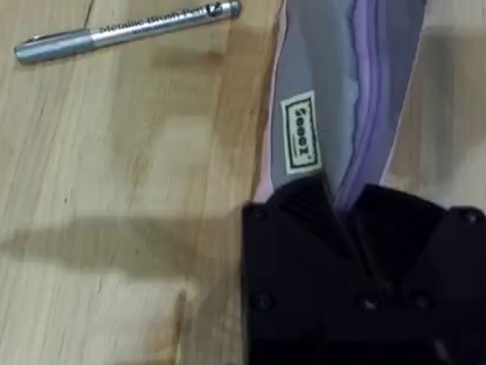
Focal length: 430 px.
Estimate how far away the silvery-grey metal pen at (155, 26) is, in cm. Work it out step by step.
Real size: about 14.4 cm
Endpoints: (14, 54), (241, 10)
Apparent size = sqrt((241 - 14)^2 + (54 - 10)^2) = 231 px
Depth = focal length * real size / apparent size = 430 * 14.4 / 231 = 26.8 cm
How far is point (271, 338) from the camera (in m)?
0.106
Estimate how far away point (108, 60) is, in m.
0.268
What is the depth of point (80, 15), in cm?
27.3
